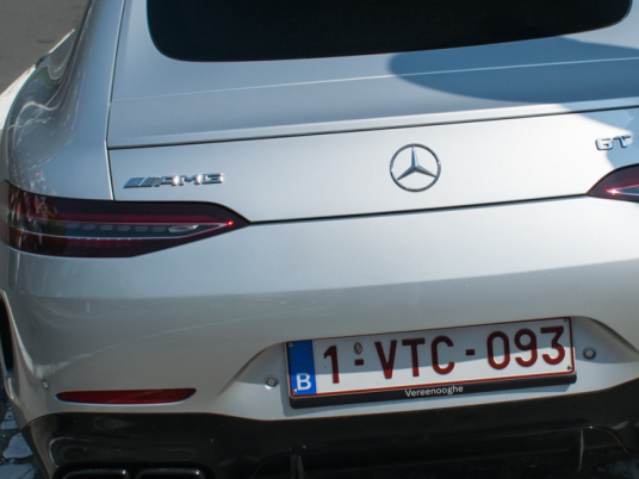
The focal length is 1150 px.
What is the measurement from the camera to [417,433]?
2396mm

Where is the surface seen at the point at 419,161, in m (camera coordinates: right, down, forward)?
(0.20, -0.15, 2.27)

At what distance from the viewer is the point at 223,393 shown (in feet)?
7.83

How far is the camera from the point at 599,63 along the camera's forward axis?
245cm

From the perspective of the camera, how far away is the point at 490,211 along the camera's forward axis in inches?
88.2

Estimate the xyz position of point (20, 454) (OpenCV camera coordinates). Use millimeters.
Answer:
(-850, 615, 3468)

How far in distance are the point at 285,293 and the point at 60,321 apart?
0.48 m

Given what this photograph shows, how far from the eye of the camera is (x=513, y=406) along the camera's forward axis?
237 centimetres

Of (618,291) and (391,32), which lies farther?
(391,32)

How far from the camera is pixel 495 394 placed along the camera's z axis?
2360mm

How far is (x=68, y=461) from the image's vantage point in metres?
2.54

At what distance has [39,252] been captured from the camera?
8.04 feet

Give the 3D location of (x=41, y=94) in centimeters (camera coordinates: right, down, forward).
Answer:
(-70, -37, 299)

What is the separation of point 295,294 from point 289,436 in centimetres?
32

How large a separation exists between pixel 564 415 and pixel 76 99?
127 cm

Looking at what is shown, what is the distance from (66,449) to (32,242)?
1.47ft

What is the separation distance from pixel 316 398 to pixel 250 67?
0.76 meters

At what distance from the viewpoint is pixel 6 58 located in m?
8.84

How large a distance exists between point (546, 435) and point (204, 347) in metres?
0.73
